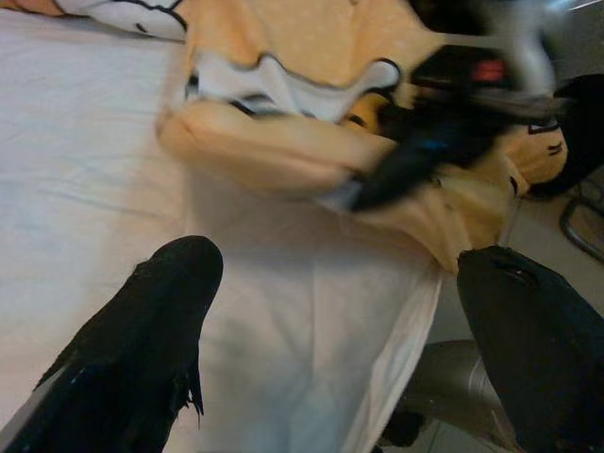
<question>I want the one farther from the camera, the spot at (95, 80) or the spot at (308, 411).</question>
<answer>The spot at (95, 80)</answer>
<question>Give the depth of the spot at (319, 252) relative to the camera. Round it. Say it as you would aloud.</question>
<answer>Twelve inches</answer>
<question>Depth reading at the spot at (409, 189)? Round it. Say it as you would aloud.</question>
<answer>Eight inches</answer>
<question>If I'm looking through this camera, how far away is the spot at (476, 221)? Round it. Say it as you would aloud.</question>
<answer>Eleven inches</answer>
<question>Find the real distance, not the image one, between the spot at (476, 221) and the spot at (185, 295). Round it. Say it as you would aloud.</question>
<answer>Ten inches</answer>
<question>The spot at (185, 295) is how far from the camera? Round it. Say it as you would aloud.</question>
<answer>Three inches</answer>
